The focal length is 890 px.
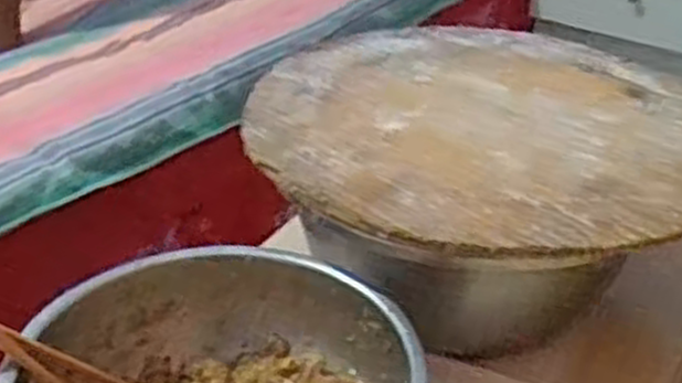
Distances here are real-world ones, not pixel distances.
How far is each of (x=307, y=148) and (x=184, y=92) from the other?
1.675 ft

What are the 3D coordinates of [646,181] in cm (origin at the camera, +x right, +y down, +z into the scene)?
(20.3, -0.7, 58.3)

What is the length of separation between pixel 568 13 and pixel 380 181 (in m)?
1.378

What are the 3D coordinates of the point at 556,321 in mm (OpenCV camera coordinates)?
(154, 92, 618)

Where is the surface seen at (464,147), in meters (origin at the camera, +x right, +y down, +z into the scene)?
(0.086, -0.030, 0.620)

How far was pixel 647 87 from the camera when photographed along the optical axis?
2.403 ft

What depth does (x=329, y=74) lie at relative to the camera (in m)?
0.719

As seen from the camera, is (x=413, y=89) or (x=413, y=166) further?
(x=413, y=89)

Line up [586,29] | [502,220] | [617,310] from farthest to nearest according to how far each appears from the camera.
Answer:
[586,29]
[617,310]
[502,220]

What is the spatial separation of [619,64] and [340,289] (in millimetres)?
361

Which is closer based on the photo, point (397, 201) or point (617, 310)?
point (397, 201)

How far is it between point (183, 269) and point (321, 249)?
9.6cm

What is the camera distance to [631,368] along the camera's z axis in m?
0.608

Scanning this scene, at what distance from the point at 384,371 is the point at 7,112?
65.1 centimetres

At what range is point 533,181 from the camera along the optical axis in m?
0.579

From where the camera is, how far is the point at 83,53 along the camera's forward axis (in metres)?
1.156

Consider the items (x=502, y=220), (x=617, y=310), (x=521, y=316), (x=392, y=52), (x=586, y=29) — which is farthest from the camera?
(x=586, y=29)

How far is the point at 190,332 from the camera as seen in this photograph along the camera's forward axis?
59.8cm

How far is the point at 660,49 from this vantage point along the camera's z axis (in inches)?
69.56

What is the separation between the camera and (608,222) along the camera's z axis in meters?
0.536

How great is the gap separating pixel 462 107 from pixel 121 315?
291mm

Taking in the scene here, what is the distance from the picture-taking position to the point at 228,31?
1.249m

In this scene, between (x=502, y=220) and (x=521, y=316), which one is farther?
(x=521, y=316)
